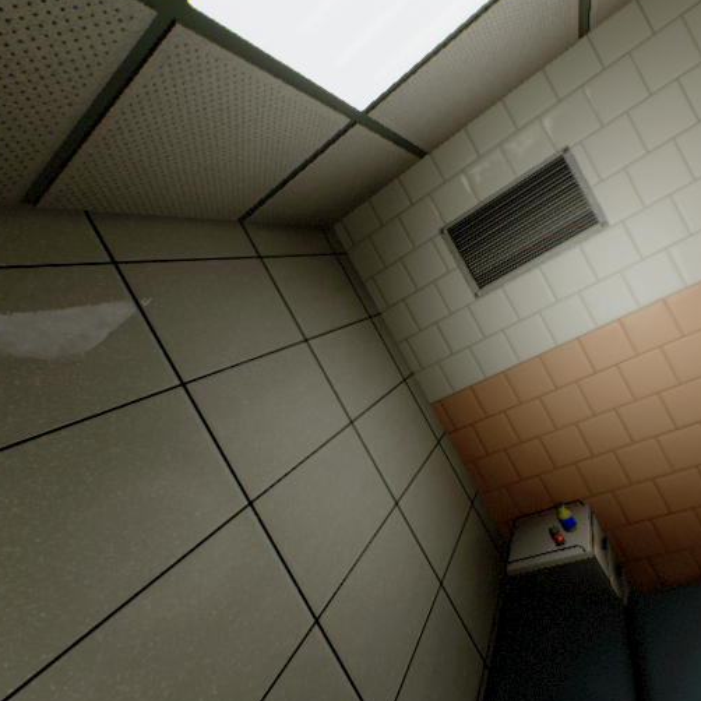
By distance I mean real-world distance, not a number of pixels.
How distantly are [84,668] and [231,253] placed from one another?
5.38 feet

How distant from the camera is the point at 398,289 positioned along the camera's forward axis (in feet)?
10.2

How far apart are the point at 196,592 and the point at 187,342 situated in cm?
86

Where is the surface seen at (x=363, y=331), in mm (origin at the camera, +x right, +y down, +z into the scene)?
(94, -118, 2883)

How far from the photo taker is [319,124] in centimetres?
187

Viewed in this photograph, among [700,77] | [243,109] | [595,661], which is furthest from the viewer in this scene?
[700,77]

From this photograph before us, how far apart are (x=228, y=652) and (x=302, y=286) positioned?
1.75 metres

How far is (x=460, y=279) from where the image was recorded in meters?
2.90

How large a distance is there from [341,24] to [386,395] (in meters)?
1.86

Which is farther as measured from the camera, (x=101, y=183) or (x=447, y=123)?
(x=447, y=123)

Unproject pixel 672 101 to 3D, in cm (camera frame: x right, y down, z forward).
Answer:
(167, -129, 222)

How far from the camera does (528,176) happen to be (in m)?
2.58

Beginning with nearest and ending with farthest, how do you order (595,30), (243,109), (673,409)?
(243,109) < (595,30) < (673,409)

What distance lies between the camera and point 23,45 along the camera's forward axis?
3.35 ft

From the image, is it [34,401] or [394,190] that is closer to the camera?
[34,401]

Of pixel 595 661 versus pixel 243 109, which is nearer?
pixel 243 109

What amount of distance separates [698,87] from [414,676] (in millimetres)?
3110

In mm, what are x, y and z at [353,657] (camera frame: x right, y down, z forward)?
(17, 1154, 1651)

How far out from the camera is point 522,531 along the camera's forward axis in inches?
112

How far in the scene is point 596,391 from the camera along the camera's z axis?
266 centimetres

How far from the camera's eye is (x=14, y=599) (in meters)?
1.03

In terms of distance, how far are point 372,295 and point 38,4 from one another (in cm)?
240

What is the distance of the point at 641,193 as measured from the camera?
92.7 inches
